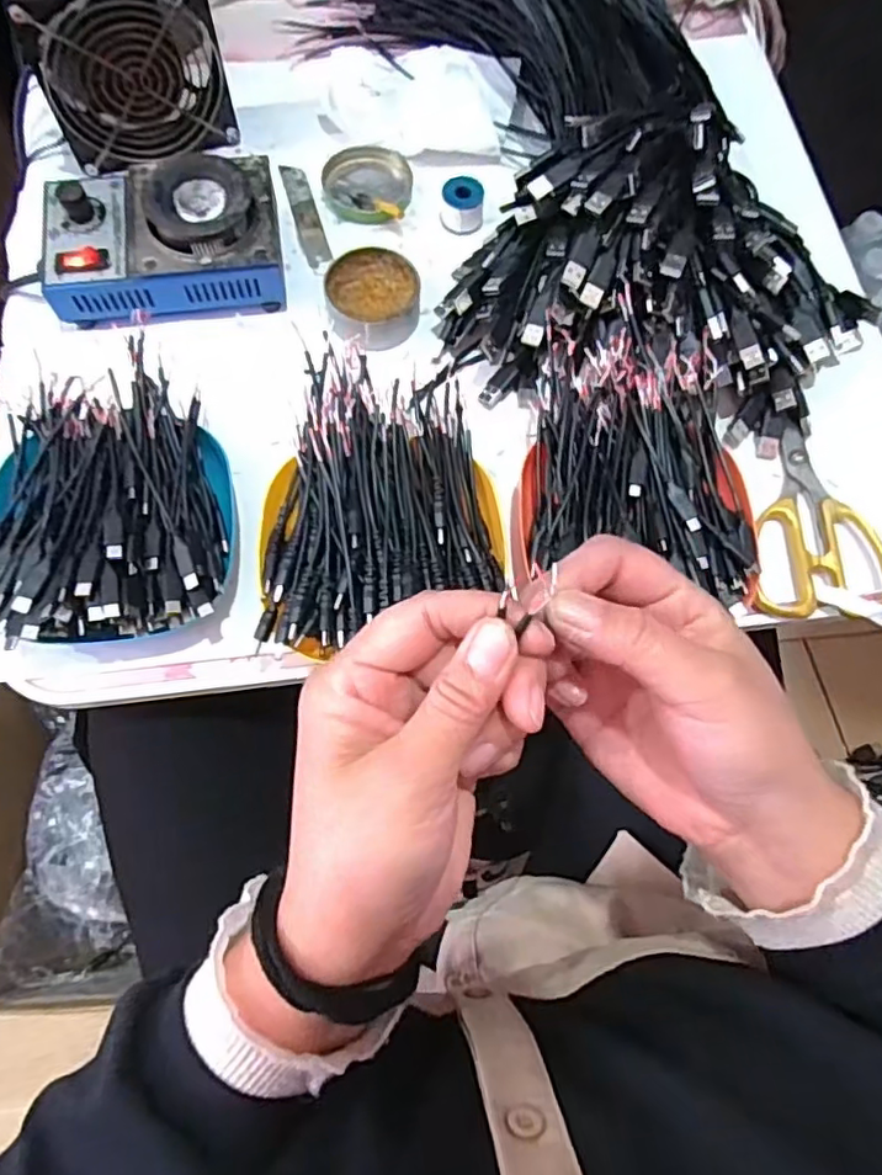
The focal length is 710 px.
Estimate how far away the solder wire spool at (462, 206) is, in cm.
51.6
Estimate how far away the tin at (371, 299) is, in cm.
48.9
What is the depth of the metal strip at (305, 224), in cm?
52.6
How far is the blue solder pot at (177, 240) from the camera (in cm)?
47.7
